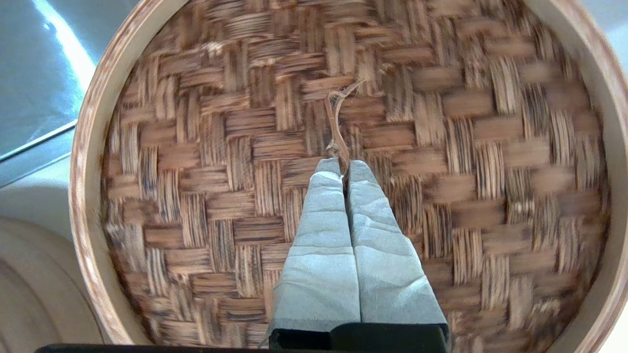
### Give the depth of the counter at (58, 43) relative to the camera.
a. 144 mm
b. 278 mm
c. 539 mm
b

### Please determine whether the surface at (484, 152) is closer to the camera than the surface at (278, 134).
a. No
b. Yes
b

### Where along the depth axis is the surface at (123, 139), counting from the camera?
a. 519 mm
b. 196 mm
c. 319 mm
b

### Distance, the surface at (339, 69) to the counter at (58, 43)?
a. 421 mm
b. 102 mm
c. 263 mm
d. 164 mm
c

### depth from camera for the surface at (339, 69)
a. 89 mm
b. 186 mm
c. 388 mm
b

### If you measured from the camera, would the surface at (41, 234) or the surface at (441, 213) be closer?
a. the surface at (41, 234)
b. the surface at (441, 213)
b

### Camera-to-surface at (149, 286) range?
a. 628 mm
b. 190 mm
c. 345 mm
b

